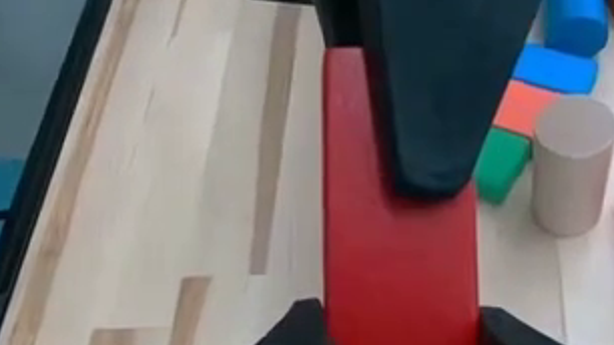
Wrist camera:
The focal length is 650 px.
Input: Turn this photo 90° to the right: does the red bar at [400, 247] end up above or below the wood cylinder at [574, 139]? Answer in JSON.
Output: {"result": "above"}
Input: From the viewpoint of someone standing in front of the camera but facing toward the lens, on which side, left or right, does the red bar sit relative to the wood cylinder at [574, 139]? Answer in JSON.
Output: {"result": "right"}
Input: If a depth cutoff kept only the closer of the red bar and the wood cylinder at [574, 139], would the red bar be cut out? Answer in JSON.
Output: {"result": "no"}
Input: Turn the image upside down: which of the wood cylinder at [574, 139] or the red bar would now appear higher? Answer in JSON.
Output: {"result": "the red bar"}
